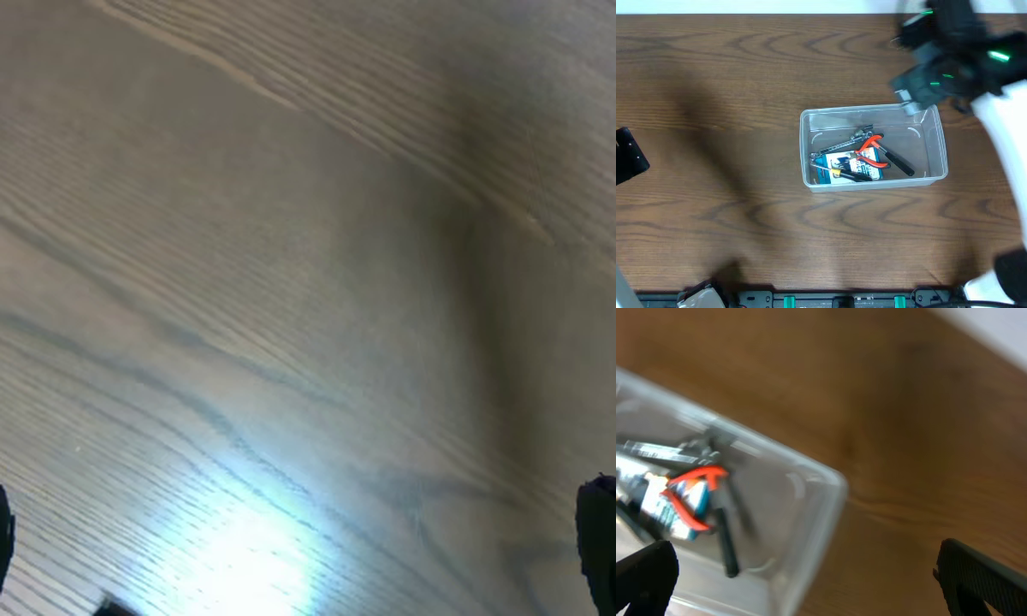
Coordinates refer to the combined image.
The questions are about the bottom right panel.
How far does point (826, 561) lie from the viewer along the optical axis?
40.6 centimetres

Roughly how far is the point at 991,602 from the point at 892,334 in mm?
444

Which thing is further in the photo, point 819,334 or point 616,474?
point 819,334

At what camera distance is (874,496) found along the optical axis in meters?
0.427

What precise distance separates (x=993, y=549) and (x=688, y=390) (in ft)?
1.761

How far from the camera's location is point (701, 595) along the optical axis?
36.1 centimetres

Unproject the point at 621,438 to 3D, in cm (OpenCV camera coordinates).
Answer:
(-25.8, -3.1, 33.9)

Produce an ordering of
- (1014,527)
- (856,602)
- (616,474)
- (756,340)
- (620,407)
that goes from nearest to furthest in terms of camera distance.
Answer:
1. (616,474)
2. (620,407)
3. (756,340)
4. (856,602)
5. (1014,527)

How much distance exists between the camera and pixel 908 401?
44.6 centimetres

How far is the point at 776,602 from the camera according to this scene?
386mm

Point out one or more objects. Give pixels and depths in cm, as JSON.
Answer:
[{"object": "pliers", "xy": [686, 511], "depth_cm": 33.0}, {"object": "container", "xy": [817, 525], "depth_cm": 40.3}]

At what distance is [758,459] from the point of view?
15.12 inches

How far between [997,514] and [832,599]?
30.8 cm

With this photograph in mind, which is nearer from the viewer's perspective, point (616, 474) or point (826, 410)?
point (616, 474)

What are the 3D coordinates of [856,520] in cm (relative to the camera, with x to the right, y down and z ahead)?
(5.2, 8.7, 41.9)

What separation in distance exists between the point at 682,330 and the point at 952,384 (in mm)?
418

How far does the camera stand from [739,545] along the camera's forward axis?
375mm

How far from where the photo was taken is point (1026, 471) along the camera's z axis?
0.499 metres
